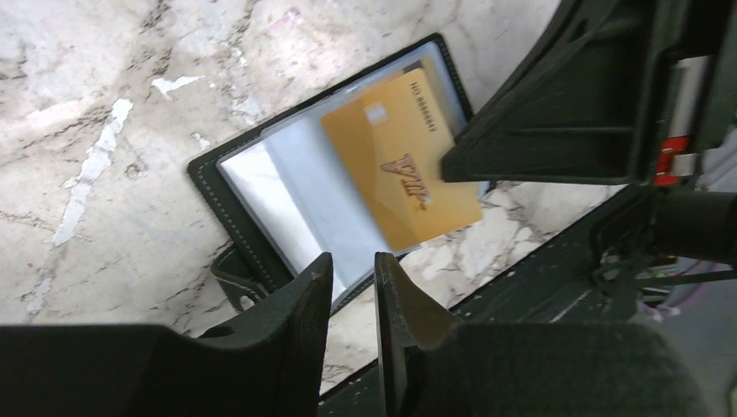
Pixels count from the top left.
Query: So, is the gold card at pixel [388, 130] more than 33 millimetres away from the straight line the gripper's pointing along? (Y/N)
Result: N
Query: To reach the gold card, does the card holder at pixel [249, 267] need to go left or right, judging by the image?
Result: right
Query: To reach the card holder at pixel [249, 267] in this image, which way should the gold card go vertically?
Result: down
